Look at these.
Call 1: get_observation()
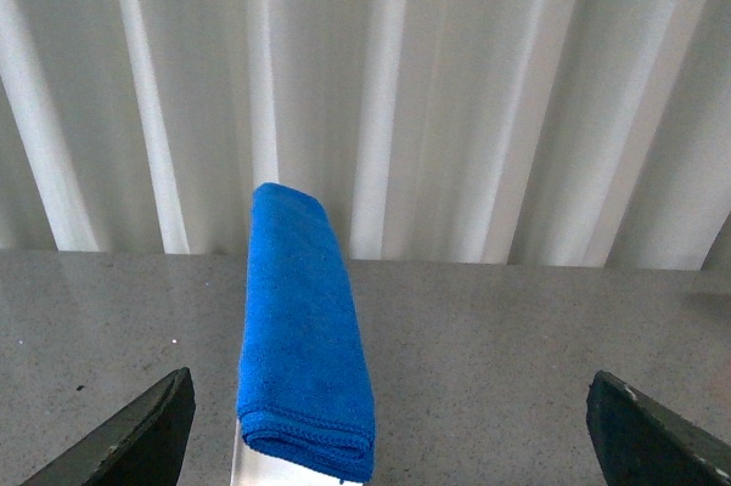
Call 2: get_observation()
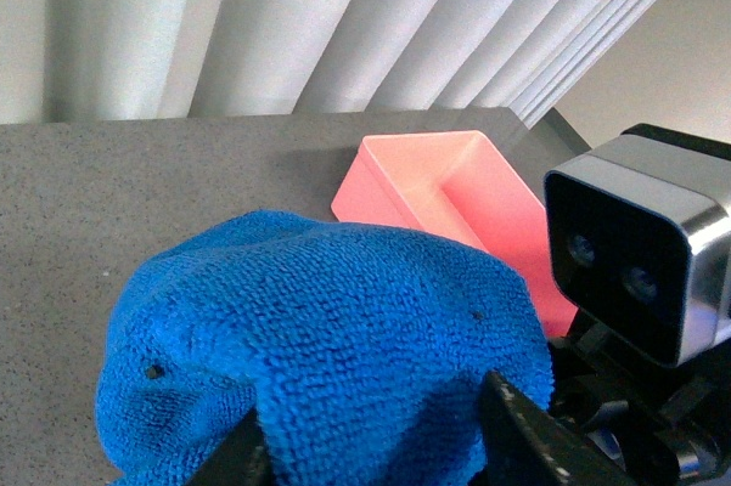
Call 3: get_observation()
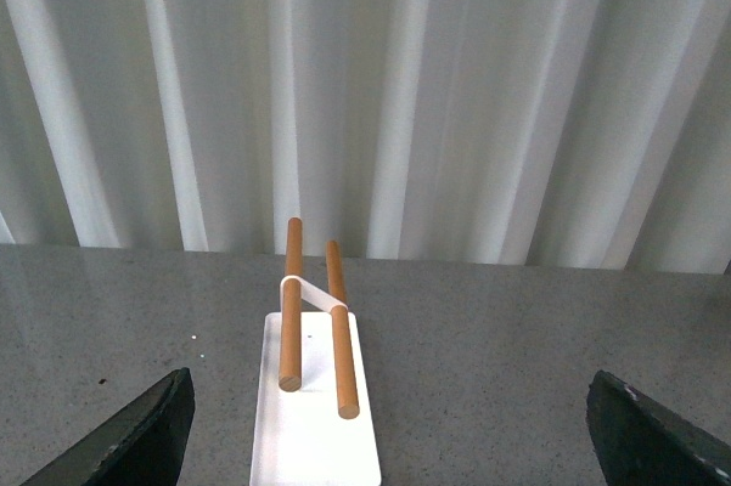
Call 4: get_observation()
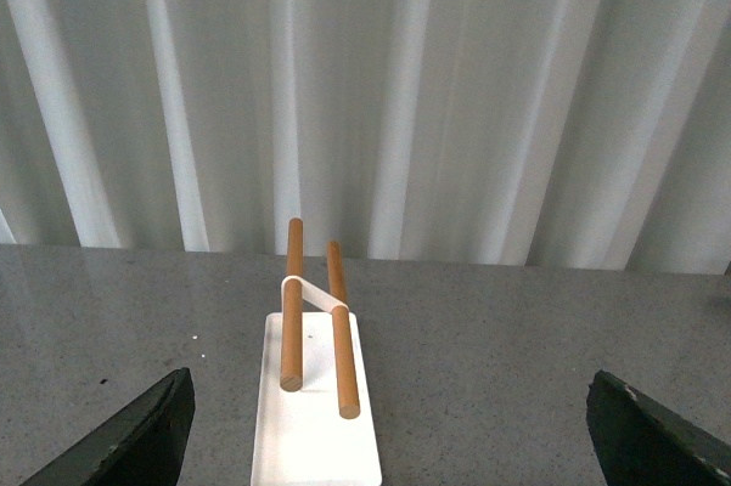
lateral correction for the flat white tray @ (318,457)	left
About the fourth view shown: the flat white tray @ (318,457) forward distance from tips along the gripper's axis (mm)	208
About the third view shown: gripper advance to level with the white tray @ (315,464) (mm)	201
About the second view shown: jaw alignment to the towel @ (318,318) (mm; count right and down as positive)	(-13, -22)
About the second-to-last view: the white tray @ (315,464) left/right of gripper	left
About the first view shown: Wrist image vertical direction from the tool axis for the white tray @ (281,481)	down
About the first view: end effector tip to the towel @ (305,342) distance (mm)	239
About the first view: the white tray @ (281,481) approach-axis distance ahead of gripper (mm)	184
